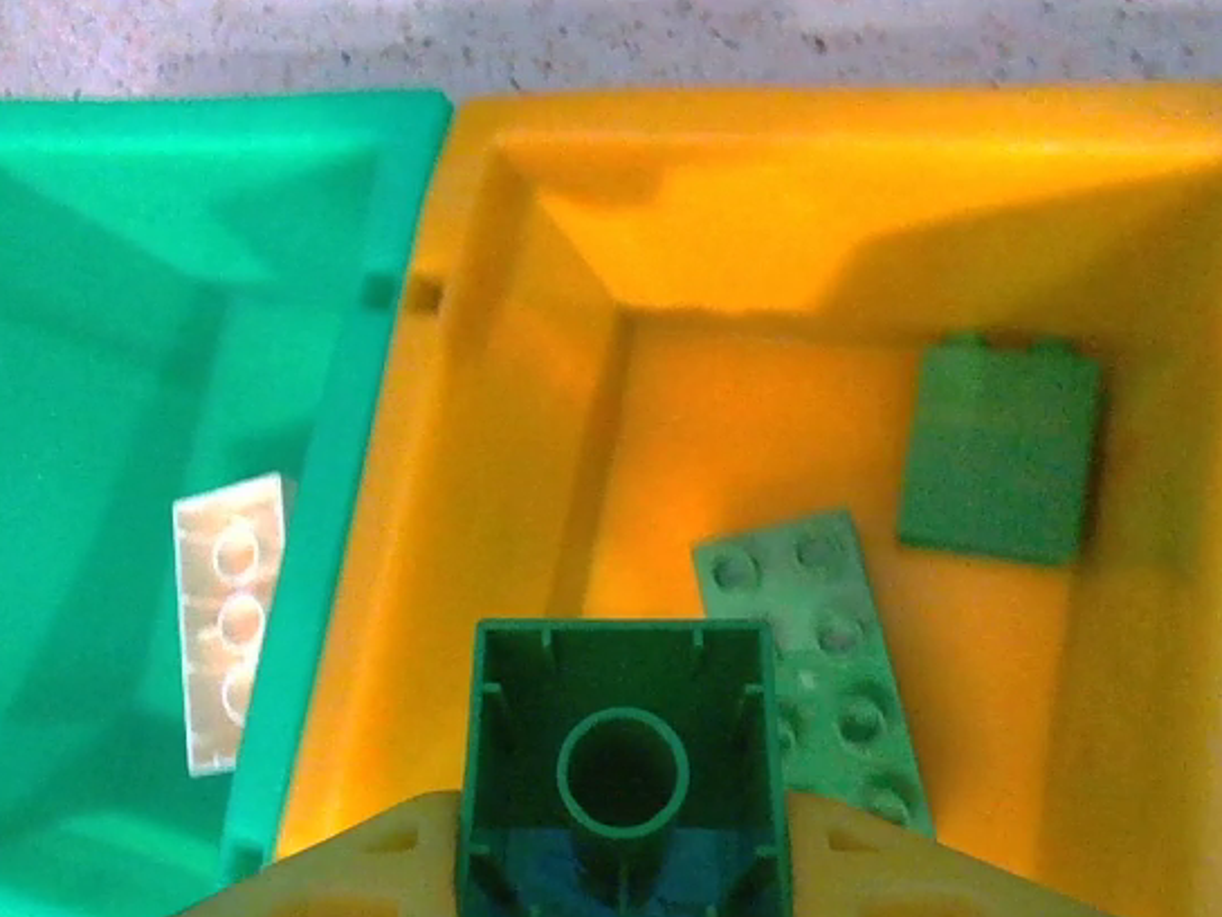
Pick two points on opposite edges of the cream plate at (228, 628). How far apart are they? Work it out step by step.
Actual span ≈ 6.4 cm
Edges: (229, 488), (229, 769)
Span in pixels = 769 - 488 = 281 px
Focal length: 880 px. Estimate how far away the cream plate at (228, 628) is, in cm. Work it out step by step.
Depth = focal length · actual span / span in pixels = 880 · 6.4 / 281 = 20.0 cm
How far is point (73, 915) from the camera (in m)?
0.180
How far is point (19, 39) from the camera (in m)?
0.296
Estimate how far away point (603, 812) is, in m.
0.093
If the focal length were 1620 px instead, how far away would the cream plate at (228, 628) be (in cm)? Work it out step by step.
Depth = focal length · actual span / span in pixels = 1620 · 6.4 / 281 = 36.9 cm
